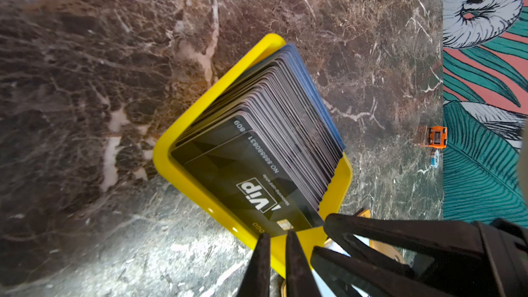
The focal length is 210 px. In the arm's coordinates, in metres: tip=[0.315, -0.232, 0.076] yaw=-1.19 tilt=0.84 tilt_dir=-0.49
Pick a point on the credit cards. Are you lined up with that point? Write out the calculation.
Credit cards: pixel (275, 126)
Where the gripper would land if it went straight down: (245, 226)
Gap right in the image ≈ 0.013 m
Gap up in the image ≈ 0.051 m
Image right, in the arm's axes = (cos(yaw), sin(yaw)) = (cos(-1.19), sin(-1.19)) = (0.372, -0.928)
Image up, in the arm's axes = (-sin(yaw), cos(yaw)) = (0.928, 0.372)
Move = gap right × image right + gap up × image up = 0.013 × (0.372, -0.928) + 0.051 × (0.928, 0.372) = (0.052, 0.007) m
Target = tip + move = (0.315, -0.232) + (0.052, 0.007) = (0.367, -0.225) m
Distance to move = √(0.052² + 0.007²) = 0.052 m
Lined up (within 0.02 m)? 0.052 ≥ 0.02, so no
